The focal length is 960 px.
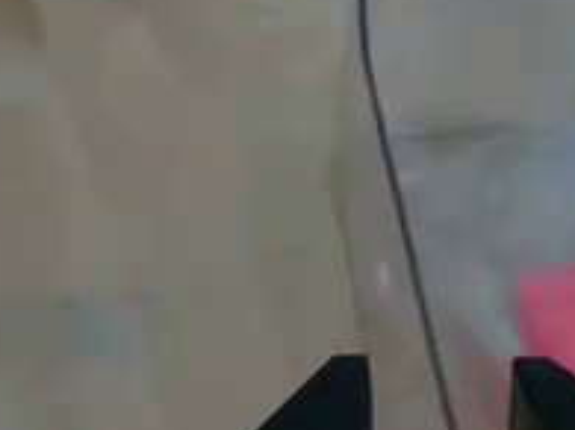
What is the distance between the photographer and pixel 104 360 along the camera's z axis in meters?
0.313

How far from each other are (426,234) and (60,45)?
0.545ft

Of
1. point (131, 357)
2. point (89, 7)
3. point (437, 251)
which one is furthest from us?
point (89, 7)

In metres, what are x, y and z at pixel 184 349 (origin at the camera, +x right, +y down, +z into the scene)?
(-0.034, 0.044, 0.319)

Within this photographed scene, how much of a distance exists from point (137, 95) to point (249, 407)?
0.140 meters

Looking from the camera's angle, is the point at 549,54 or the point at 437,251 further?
the point at 549,54

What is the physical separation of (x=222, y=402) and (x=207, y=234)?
2.61 inches

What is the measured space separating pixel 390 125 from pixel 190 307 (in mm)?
121

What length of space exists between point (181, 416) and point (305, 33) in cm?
18.7

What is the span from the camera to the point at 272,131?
0.381m

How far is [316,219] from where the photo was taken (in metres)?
0.358

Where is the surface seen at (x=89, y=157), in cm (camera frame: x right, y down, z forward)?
(-7.3, -2.1, 36.2)

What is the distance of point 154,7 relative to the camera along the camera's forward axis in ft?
1.359

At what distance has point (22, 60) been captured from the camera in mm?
385

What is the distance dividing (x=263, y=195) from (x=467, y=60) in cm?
12.4

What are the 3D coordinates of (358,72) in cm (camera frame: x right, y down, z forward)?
(3.1, -6.1, 40.9)

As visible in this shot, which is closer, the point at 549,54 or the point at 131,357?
the point at 131,357

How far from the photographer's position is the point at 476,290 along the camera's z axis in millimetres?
350

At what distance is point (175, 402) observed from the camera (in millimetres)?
307

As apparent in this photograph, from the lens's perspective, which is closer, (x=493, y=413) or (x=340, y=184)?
(x=493, y=413)

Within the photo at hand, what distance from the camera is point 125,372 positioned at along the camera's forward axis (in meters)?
0.311

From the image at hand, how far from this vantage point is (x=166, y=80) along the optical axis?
0.390 meters

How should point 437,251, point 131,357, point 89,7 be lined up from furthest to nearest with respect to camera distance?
1. point 89,7
2. point 437,251
3. point 131,357
